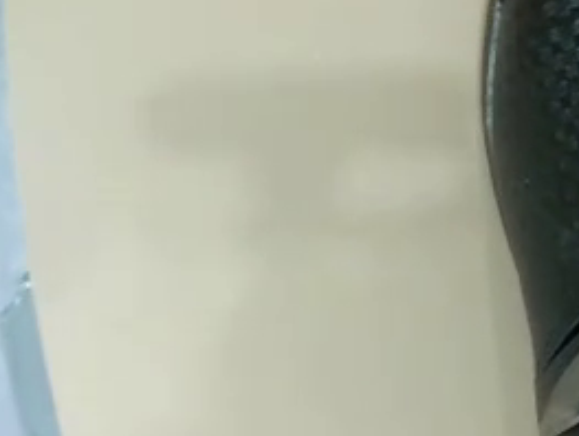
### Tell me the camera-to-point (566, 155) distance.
The depth is 6 in.

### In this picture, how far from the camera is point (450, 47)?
Maybe 8 in.

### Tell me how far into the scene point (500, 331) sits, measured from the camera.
Roughly 8 in from the viewpoint.

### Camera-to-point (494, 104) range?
It's about 7 in away.

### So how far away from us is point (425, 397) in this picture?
Somewhere near 8 in.

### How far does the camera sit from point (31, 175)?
8 in.

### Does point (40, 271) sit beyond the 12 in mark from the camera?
No.

